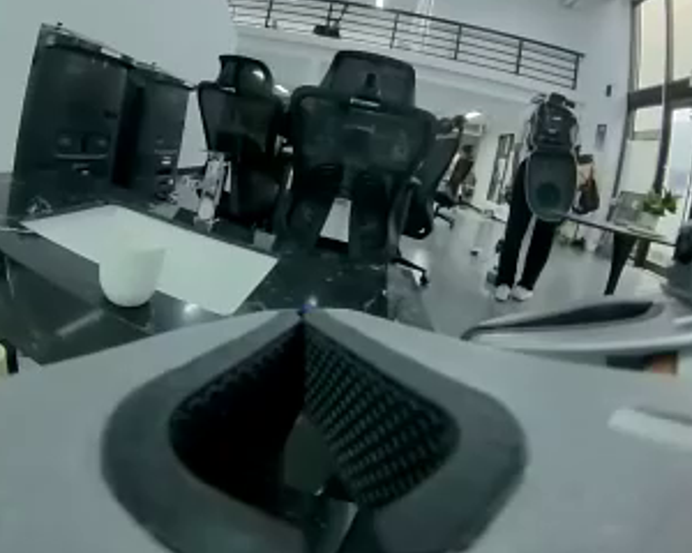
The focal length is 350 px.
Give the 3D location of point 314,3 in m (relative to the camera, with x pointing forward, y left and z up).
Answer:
(5.227, 0.494, 5.151)

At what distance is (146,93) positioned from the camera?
5.640 ft

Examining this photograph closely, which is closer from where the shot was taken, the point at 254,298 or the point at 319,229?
the point at 254,298

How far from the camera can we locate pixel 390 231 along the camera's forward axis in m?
1.344

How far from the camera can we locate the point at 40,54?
2.991 feet

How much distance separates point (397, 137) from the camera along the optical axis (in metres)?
1.082

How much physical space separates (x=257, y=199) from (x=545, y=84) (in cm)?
707.1

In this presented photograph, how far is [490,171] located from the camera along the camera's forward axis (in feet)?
22.076

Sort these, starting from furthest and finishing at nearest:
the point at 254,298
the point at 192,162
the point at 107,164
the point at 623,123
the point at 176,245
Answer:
the point at 623,123 > the point at 192,162 > the point at 107,164 > the point at 176,245 > the point at 254,298

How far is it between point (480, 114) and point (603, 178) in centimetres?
264.3

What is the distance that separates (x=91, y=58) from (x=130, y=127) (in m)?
0.692

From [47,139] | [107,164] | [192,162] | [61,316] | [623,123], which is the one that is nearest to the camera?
[61,316]

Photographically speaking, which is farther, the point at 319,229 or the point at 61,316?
the point at 319,229

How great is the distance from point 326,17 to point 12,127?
20.969 feet

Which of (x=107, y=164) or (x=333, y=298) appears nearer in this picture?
(x=333, y=298)

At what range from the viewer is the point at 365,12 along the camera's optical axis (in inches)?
210.51

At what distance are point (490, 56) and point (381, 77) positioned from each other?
6.500 meters

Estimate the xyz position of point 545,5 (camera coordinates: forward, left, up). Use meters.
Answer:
(5.286, -4.428, 5.137)

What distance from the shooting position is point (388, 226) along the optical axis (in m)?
1.330

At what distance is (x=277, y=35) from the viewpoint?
5.209 metres

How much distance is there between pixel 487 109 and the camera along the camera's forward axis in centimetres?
614.5

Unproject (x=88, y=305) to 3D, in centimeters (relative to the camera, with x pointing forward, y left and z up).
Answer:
(36.9, 30.1, -5.5)

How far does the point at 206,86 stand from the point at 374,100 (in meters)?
0.946
